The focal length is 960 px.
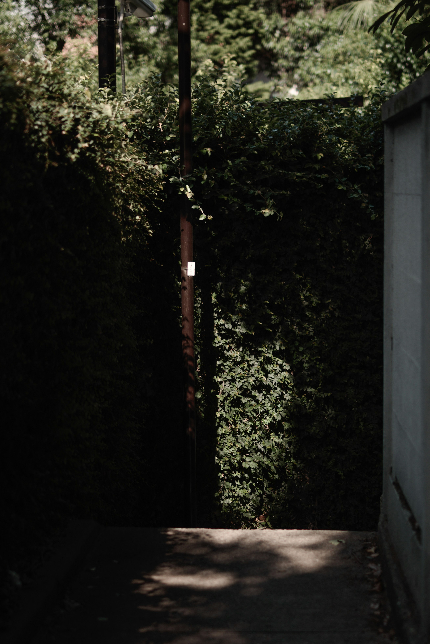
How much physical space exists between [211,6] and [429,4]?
28.0 m

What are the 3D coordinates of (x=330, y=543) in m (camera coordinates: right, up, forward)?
(0.79, -1.52, 6.49)

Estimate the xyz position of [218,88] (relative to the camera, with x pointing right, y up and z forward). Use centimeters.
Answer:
(3, 209, 875)

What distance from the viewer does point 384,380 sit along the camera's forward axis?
6.34 metres

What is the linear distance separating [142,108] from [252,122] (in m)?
0.96

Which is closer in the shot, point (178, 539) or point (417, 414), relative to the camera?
point (417, 414)

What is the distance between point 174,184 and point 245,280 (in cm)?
102

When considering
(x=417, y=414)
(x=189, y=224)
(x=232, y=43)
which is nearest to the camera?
(x=417, y=414)

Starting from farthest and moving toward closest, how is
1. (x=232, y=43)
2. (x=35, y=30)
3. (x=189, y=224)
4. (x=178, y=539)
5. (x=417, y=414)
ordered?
(x=232, y=43) > (x=35, y=30) > (x=189, y=224) > (x=178, y=539) > (x=417, y=414)

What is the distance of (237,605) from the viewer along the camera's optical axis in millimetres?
5237

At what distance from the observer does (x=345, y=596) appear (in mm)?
5444

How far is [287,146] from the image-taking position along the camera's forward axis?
26.8ft

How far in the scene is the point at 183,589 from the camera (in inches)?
216

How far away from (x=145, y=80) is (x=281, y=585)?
5117mm

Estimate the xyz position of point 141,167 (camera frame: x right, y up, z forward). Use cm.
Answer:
(-54, 113, 715)

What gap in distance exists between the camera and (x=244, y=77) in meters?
13.8

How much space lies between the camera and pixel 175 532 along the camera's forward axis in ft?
21.8

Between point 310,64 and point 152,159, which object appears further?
point 310,64

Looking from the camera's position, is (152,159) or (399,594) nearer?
(399,594)

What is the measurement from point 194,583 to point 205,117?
14.3 ft

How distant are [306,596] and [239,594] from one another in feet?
1.27

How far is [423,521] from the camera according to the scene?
418 centimetres

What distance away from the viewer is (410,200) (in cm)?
514
